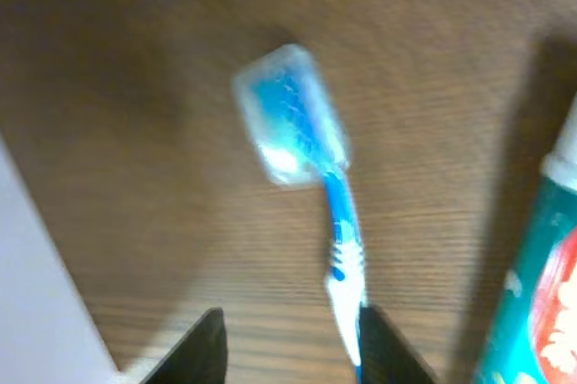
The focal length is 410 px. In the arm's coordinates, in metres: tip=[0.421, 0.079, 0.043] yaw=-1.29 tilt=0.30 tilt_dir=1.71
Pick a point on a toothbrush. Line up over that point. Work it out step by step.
Toothbrush: pixel (297, 136)
Where the gripper would land: (325, 228)
Error right in the image ≈ -0.006 m
Error up in the image ≈ 0.036 m
Image right, in the arm's axes = (cos(yaw), sin(yaw)) = (cos(-1.29), sin(-1.29)) = (0.277, -0.961)
Image up, in the arm's axes = (-sin(yaw), cos(yaw)) = (0.961, 0.277)
Move = error right * image right + error up * image up = -0.006 * (0.277, -0.961) + 0.036 * (0.961, 0.277) = (0.033, 0.016) m
Target = tip + move = (0.421, 0.079) + (0.033, 0.016) = (0.454, 0.095) m
Length of the move = sqrt(0.033^2 + 0.016^2) = 0.037 m
Lined up before moving (within 0.02 m)? 0.037 >= 0.02, so no
